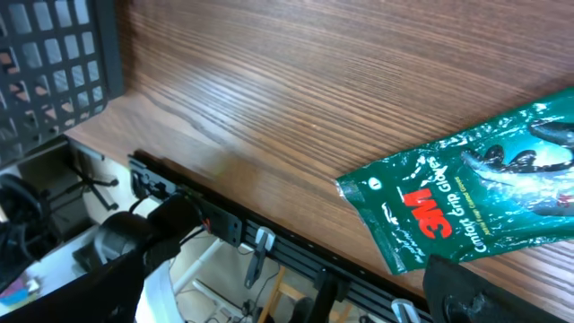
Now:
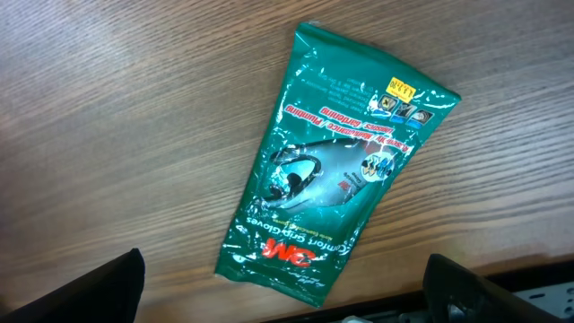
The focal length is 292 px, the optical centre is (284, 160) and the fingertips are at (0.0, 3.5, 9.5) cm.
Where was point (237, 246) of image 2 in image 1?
[384, 172]
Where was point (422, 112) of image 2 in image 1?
out of view
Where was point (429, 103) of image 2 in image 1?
out of view
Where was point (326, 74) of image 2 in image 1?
out of view
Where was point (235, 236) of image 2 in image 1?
[392, 163]
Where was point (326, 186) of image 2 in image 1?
[544, 187]
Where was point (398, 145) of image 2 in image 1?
out of view
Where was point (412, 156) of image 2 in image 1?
out of view
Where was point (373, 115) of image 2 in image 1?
out of view
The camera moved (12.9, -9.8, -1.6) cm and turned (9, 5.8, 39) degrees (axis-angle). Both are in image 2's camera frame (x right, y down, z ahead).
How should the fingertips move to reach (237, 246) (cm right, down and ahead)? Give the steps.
Match in image 1: (384, 172)
Lens distortion: small
With the camera's turn undone = (384, 172) rotated by (-9, -5.8, -39) degrees = (355, 159)
Disparity in x = 355 - 237 = 118 px
Pixels from centre = 355 - 284 = 71 px
Depth = (focal length · move right - pixels from centre · move ahead) / disparity = (292 · 12.9 - 71 · (-1.6)) / 118 = (3766.8 - (-113.6)) / 118 = 3880.4 / 118 = 32.9 cm
Right of the camera = (x - centre x) · depth / focal length = (237 - 284) · 32.9 / 292 = -5.3 cm
Down from the camera = (y - centre y) · depth / focal length = (246 - 160) · 32.9 / 292 = 9.7 cm
Offset = (right, down, depth) - fingertips = (-5.3, 9.7, 32.9) - (0.0, 3.5, 9.5) = (-5.3, 6.2, 23.4) cm
Between the fingers? no
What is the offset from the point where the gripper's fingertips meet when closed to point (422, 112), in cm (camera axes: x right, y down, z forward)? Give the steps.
Match in image 1: out of view, so can't triangulate
Depth ≈ 23.7 cm
Right of the camera ≈ 11.4 cm
Down from the camera ≈ -3.9 cm
Offset = (right, down, depth) - fingertips = (11.4, -3.9, 23.7) - (0.0, 3.5, 9.5) = (11.4, -7.4, 14.2) cm
Between the fingers? no
